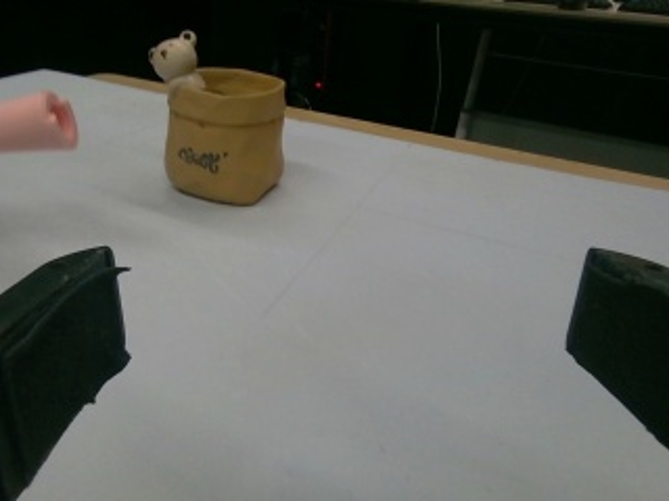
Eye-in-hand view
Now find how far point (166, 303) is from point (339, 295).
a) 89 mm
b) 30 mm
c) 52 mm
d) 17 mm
a
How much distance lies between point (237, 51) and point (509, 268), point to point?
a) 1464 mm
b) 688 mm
a
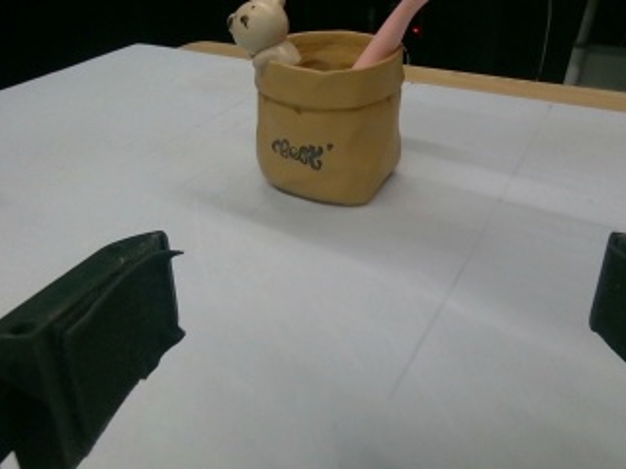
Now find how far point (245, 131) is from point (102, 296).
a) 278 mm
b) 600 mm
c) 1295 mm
a
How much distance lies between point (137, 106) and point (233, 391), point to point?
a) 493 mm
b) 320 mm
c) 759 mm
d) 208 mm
b
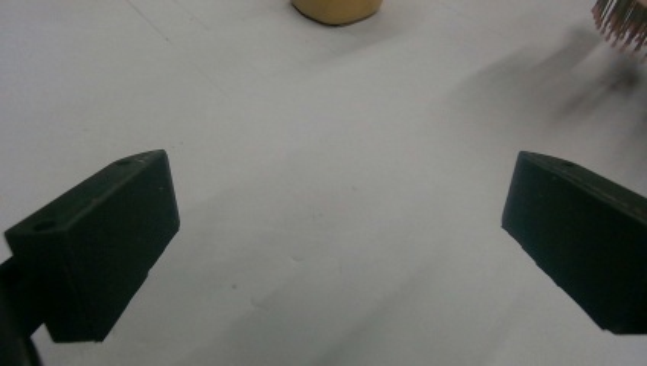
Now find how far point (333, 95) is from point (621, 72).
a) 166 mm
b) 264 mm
b
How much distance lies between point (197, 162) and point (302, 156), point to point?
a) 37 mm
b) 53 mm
b
